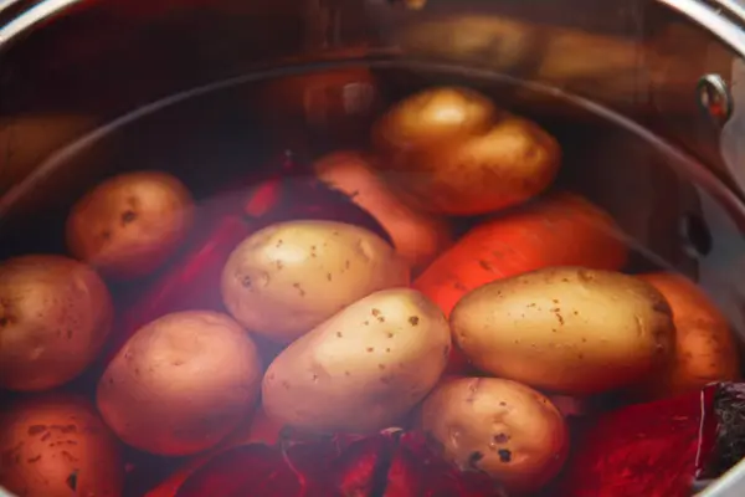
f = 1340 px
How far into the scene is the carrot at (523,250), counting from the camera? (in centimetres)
Looks like 59.5 centimeters.
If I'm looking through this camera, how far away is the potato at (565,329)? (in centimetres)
Estimated at 53.4 centimeters.
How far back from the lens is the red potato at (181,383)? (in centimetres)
It's roughly 53.7 centimeters from the lens.
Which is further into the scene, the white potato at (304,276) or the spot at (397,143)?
I'd go with the spot at (397,143).
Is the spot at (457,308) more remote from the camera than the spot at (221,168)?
no
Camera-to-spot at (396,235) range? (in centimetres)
About 60.5 centimeters from the camera.
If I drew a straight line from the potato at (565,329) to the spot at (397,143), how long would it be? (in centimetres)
~15.6 centimeters
